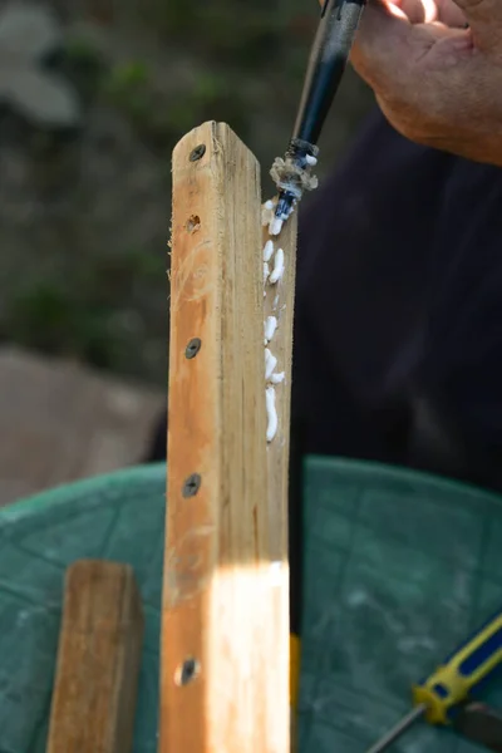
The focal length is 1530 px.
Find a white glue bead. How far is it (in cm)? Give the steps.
Location: (271, 413)
Edges: (270, 387), (271, 439)
Size in the image = sqrt((271 - 270)^2 + (439 - 387)^2) = 52 px
Real size ≈ 2.6 cm
Depth = focal length * real size / size in the image = 1530 * 2.6 / 52 = 76.5 cm
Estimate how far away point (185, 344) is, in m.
0.754
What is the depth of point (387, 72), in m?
0.925
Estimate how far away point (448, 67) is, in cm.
90.4
